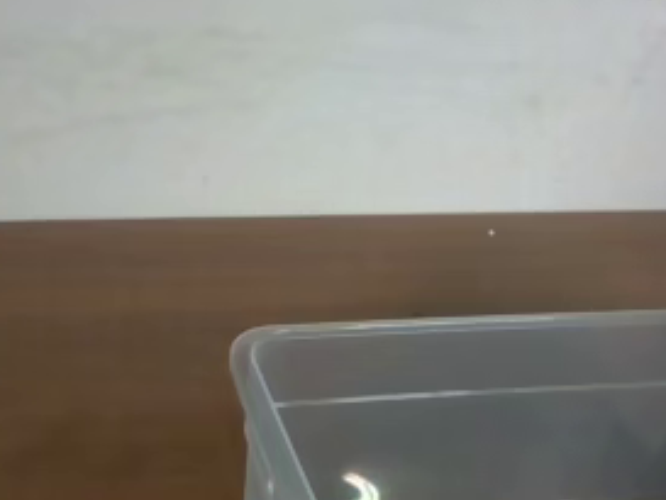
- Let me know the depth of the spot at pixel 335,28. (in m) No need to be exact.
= 0.61
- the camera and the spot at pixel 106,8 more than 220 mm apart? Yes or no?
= yes
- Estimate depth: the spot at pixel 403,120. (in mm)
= 662
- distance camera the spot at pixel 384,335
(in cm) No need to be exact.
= 30
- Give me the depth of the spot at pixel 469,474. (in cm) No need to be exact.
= 35
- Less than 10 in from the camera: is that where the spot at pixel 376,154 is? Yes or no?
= no
